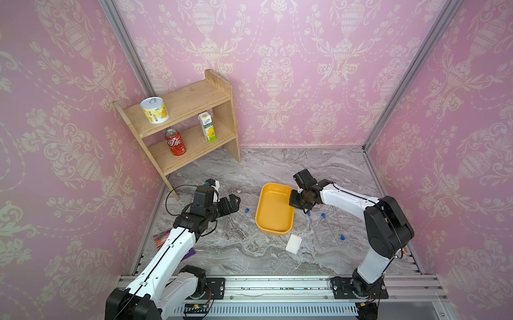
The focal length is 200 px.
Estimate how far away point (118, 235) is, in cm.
77.2
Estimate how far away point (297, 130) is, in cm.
116.8
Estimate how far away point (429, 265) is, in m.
0.811
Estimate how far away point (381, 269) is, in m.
0.577
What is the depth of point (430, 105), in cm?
81.0
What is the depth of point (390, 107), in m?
1.007
